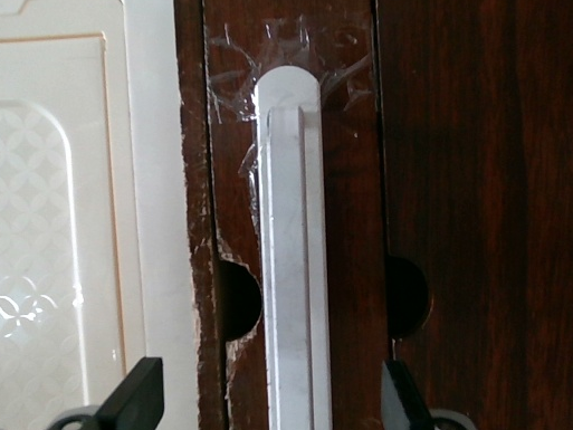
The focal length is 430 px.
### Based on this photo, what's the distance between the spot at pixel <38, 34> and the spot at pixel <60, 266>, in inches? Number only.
4.7

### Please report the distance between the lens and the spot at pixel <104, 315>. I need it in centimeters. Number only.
22.8

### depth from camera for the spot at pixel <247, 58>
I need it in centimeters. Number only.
20.3

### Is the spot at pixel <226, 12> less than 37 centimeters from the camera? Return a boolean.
True

